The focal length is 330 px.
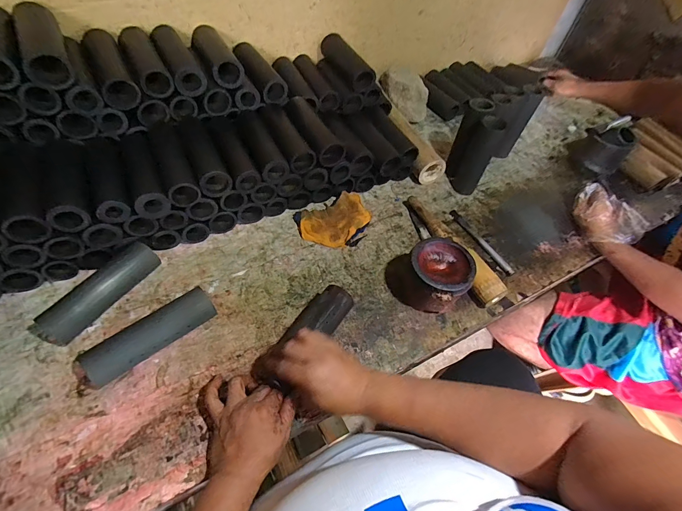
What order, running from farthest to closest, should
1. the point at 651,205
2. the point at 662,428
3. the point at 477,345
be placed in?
1. the point at 477,345
2. the point at 651,205
3. the point at 662,428

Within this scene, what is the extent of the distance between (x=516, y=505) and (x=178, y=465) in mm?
392

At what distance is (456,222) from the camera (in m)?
0.74

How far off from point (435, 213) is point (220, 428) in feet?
1.94

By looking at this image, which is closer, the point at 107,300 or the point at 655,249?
the point at 107,300

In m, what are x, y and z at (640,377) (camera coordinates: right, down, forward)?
(0.587, 0.240, 0.644)

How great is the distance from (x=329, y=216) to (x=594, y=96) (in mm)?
864

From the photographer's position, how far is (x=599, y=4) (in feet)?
3.78

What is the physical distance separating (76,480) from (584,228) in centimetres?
99.5

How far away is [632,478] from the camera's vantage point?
232mm

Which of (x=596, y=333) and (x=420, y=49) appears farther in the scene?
(x=420, y=49)

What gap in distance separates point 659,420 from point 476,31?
1.13m

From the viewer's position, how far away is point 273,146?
625 millimetres

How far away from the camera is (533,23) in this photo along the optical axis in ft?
3.70

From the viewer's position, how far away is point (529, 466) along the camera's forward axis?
31.9 centimetres

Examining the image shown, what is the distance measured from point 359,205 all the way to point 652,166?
2.648 ft

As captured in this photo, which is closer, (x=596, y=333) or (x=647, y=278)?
(x=647, y=278)

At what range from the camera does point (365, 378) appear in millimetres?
412

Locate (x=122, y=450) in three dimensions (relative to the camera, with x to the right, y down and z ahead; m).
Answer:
(-0.285, 0.255, 0.429)

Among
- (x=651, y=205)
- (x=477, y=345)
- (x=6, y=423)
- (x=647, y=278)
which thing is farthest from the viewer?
(x=477, y=345)

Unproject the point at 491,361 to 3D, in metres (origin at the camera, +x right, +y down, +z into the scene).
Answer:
(0.281, 0.198, 0.612)

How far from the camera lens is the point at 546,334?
725 millimetres

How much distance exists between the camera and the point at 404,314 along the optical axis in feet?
1.92
